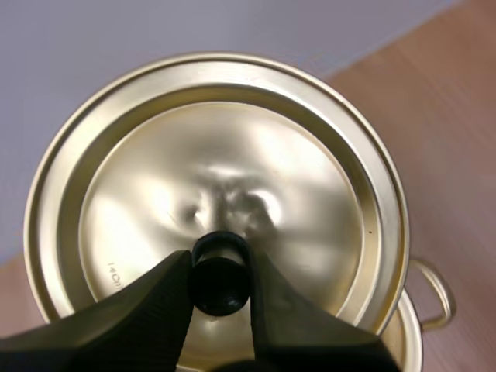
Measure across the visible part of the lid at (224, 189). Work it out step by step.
Actual span ≈ 16.7 cm
Edges: (33, 182), (403, 196)
Apparent span = √((403 - 33)² + (196 - 182)²) = 370 px
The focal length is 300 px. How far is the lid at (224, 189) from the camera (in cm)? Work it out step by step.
Depth = focal length · actual span / apparent span = 300 · 16.7 / 370 = 13.5 cm
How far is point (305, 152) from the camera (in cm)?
14.8
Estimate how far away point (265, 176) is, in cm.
14.8
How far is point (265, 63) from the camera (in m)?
0.135
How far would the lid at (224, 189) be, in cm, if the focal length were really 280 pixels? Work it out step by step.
Depth = focal length · actual span / apparent span = 280 · 16.7 / 370 = 12.6 cm
